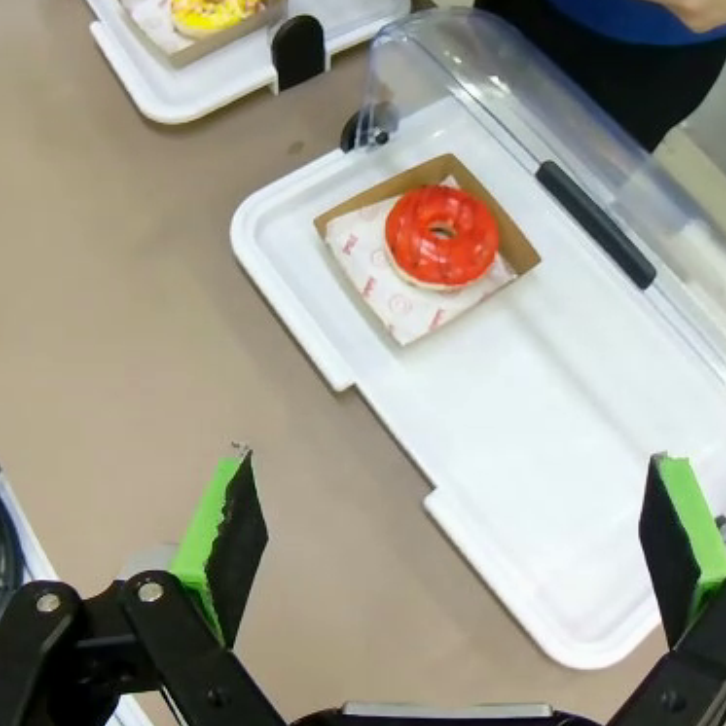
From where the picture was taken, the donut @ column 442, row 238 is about 22 inches away.
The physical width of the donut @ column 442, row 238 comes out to 4 inches.
